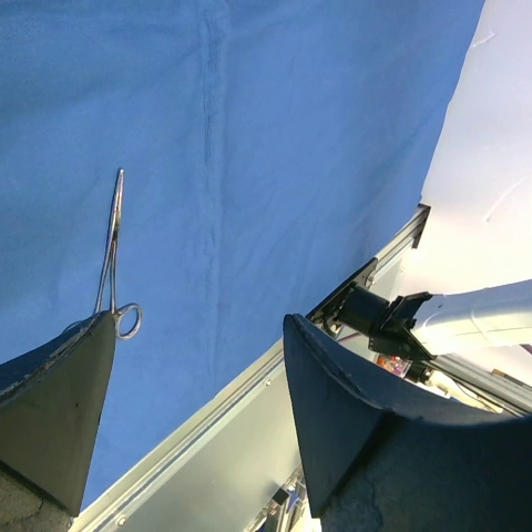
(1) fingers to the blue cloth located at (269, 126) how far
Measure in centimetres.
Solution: 23.1 cm.
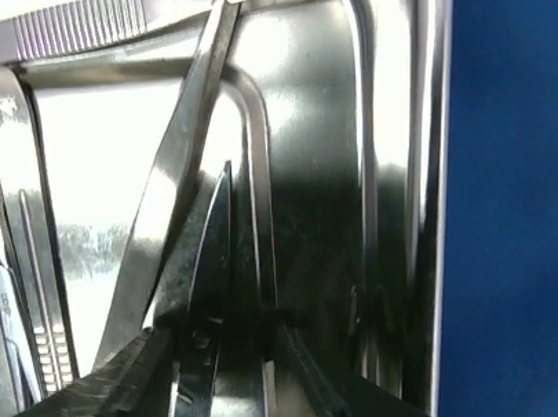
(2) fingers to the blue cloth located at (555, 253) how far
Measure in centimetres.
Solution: 8.7 cm.
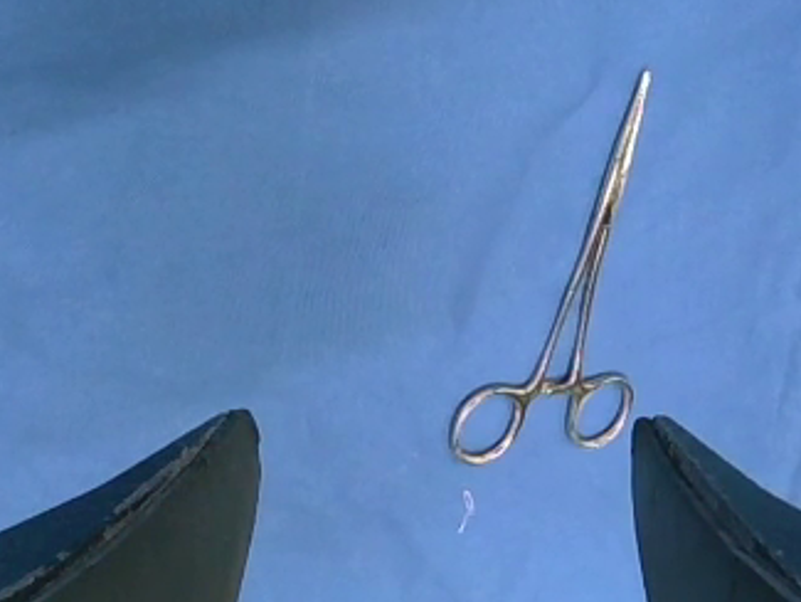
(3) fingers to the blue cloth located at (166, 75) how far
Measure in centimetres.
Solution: 10.5 cm.
